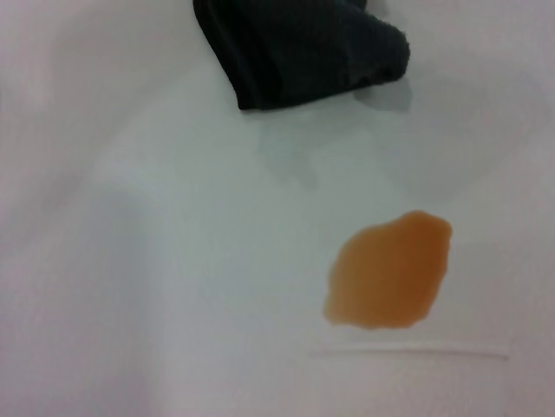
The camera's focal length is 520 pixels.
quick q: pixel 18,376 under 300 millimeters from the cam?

yes

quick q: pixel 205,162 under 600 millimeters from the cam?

yes

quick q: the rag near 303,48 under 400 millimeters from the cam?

yes

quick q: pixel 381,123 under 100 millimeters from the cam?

no

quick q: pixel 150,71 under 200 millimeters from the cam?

no

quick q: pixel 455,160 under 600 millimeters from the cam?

yes

